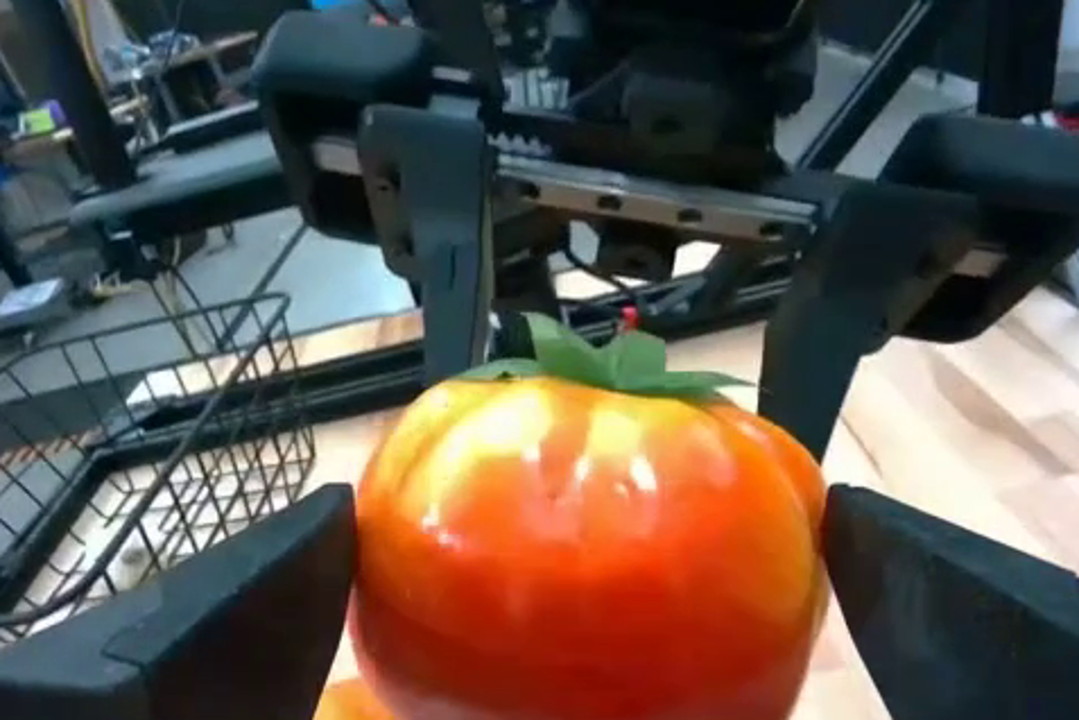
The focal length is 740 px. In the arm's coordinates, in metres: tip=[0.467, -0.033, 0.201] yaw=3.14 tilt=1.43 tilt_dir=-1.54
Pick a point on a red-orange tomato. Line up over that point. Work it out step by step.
Red-orange tomato: pixel (593, 585)
Going straight down, the gripper lands at: (594, 514)
Offset right in the image ≈ 0.000 m
Offset up in the image ≈ -0.023 m
Image right, in the arm's axes = (cos(yaw), sin(yaw)) = (cos(3.14), sin(3.14)) = (-1.000, 0.002)
Image up, in the arm's axes = (-sin(yaw), cos(yaw)) = (-0.002, -1.000)
Move = offset right · image right + offset up · image up = 0.000 · (-1.000, 0.002) + (-0.023) · (-0.002, -1.000) = (0.000, 0.023) m
Goal = tip + move = (0.467, -0.033) + (0.000, 0.023) = (0.467, -0.010) m
Distance to move = √(0.000² + 0.023²) = 0.023 m
Lined up to begin with (within 0.02 m)? 0.023 ≥ 0.02, so no
